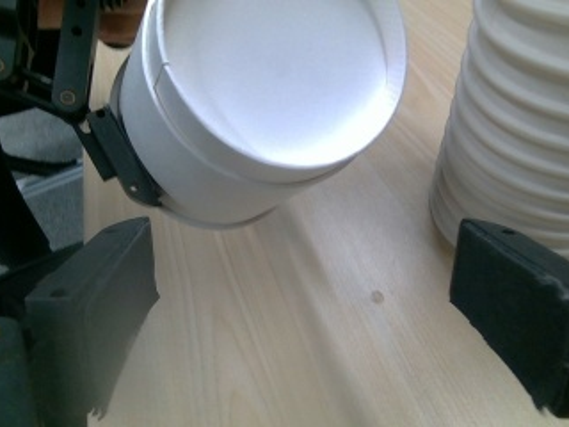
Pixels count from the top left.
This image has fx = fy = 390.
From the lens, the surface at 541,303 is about 0.072 meters away.
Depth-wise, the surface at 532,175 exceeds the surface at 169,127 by 0.054 meters.
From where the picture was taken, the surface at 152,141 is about 0.105 meters away.
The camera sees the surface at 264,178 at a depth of 0.092 meters.
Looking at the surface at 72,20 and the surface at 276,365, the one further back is the surface at 276,365.
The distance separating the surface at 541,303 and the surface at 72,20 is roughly 0.151 meters.
